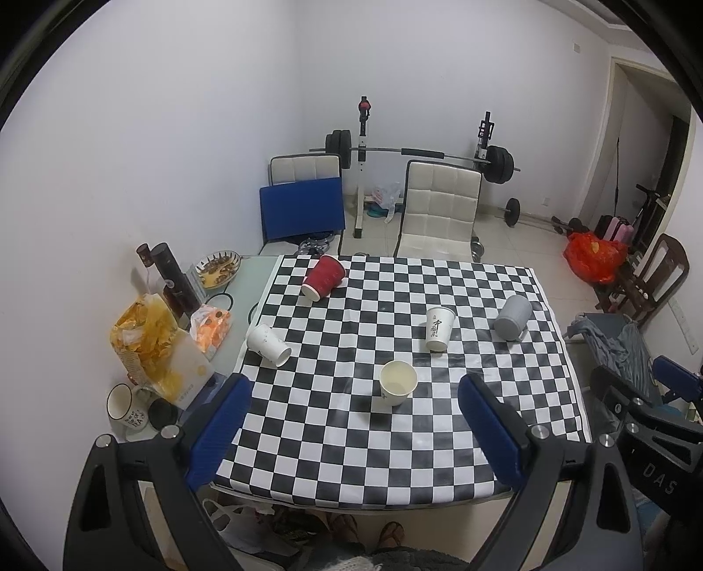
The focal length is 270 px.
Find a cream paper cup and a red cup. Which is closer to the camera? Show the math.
Cream paper cup: pixel (397, 382), depth ≈ 49.6 cm
Red cup: pixel (324, 276), depth ≈ 72.3 cm
Compare the depths: 49.6 < 72.3
Closer: cream paper cup
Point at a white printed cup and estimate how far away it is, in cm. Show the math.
Location: (439, 328)
Opposite edges: (433, 352), (442, 307)
Apparent span = √((442 − 433)² + (352 − 307)²) = 46 px
Actual span ≈ 11.1 cm
Depth = focal length × actual span / apparent span = 270 × 11.1 / 46 = 65.2 cm
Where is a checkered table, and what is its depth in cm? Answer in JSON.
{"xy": [395, 461], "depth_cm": 45.8}
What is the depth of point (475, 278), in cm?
80.0
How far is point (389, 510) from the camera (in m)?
0.41
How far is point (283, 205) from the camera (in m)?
1.37
